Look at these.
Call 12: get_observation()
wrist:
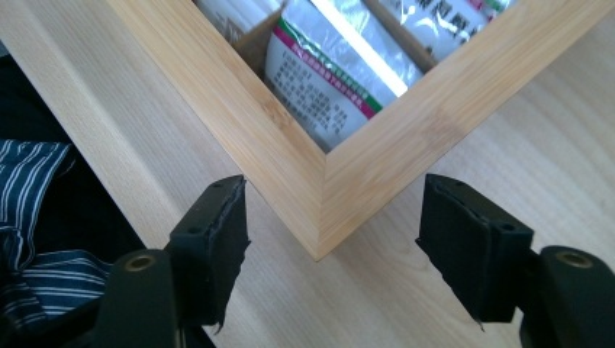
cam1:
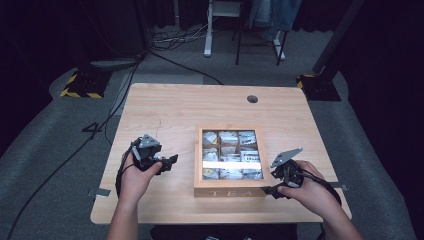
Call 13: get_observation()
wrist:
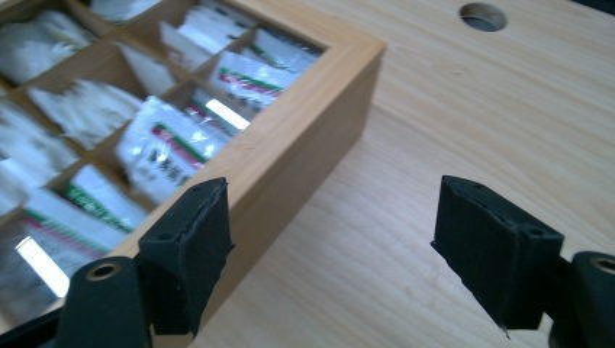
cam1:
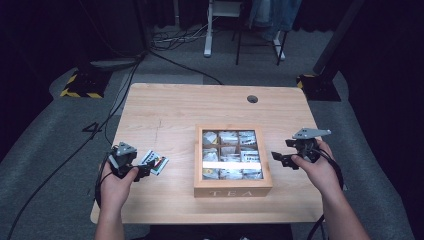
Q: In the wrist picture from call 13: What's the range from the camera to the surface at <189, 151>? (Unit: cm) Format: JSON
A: {"value_cm": 15.4}
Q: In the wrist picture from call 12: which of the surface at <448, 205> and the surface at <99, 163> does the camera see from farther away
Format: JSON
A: {"value": "surface at <99, 163>"}
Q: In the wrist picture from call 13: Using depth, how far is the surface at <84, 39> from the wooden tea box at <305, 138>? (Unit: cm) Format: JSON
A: {"value_cm": 17.0}
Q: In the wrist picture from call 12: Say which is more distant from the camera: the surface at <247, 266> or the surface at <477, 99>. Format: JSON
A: {"value": "surface at <247, 266>"}
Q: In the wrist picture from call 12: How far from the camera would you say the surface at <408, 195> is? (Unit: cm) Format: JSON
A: {"value_cm": 18.4}
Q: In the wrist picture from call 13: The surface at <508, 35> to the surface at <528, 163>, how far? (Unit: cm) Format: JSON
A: {"value_cm": 15.6}
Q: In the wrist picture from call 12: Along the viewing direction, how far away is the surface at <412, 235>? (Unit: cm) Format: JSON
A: {"value_cm": 18.0}
